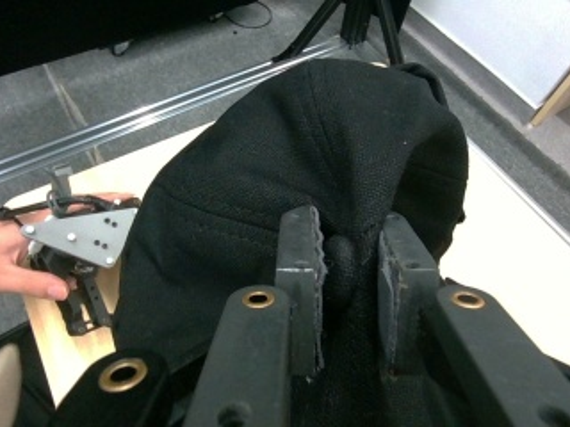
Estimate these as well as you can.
How far does the camera sit from the cap near column 285, row 169? Use a full sentence.
Judging by eye, the cap near column 285, row 169 is 0.11m from the camera.
From this vantage point, how far off is the spot at column 100, row 96? Use a full sentence.
Measured from the camera, the spot at column 100, row 96 is 1.43m away.
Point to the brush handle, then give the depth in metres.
I can't find the brush handle in this picture.
